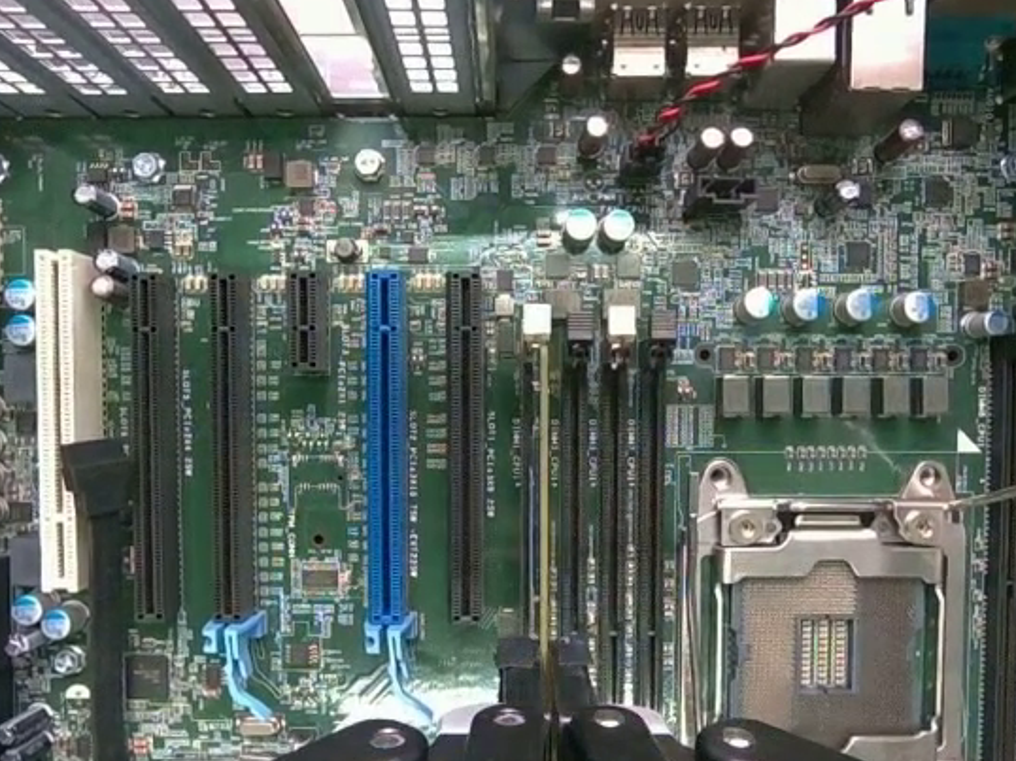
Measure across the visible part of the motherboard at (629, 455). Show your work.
Physical size ~ 26.4 cm
Edge pixels: (3, 488), (989, 437)
Apparent size = sqrt((989 - 3)**2 + (488 - 437)**2) = 987 px
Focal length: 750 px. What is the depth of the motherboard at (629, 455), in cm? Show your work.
Distance from the camera = focal length * physical size / apparent size = 750 * 26.4 / 987 = 20.1 cm
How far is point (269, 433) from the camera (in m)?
0.20
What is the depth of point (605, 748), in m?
0.10
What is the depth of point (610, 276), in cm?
19.6
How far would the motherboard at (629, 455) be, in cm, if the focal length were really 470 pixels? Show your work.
Distance from the camera = focal length * physical size / apparent size = 470 * 26.4 / 987 = 12.6 cm
